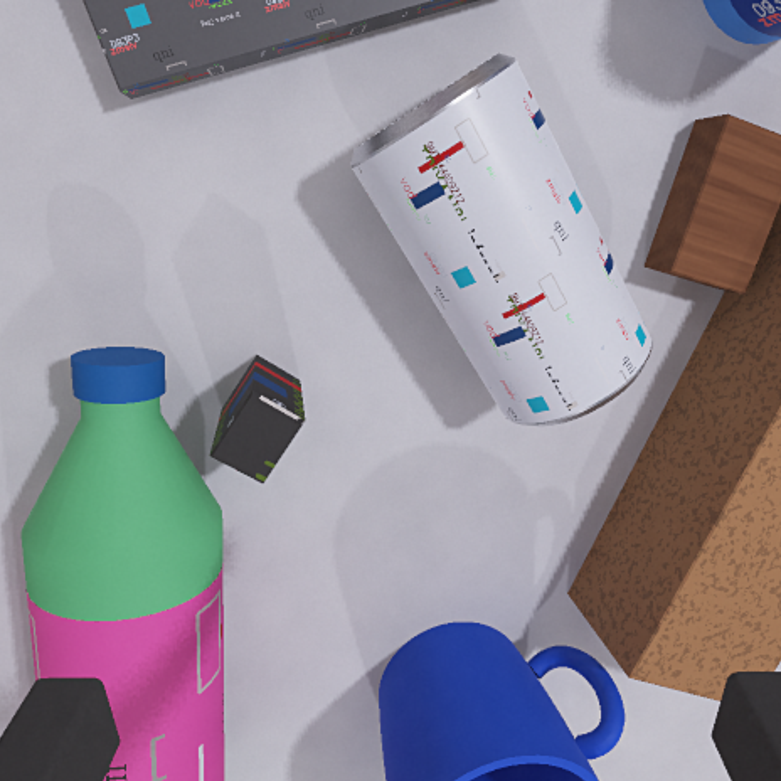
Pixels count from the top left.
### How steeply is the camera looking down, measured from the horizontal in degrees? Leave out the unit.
72

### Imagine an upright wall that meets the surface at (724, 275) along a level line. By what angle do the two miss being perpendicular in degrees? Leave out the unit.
1

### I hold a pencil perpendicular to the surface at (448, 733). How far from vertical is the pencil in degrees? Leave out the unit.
89

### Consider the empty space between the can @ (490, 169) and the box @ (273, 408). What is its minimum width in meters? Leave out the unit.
0.063

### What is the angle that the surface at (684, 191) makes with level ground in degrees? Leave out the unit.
90

